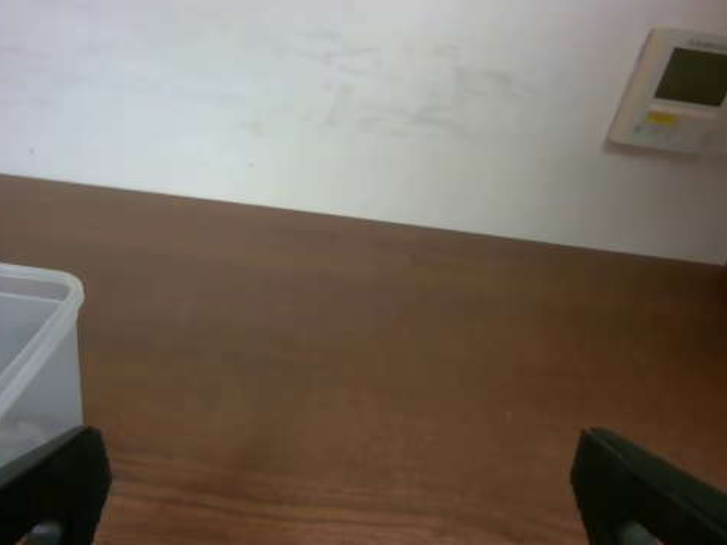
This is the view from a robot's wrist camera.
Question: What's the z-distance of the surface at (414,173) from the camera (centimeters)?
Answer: 62.5

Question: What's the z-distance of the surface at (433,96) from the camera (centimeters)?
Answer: 58.3

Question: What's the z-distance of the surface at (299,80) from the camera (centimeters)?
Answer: 56.4

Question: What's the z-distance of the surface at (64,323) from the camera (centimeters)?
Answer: 22.7

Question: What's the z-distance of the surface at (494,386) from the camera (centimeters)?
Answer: 39.2

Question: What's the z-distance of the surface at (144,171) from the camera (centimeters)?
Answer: 59.9

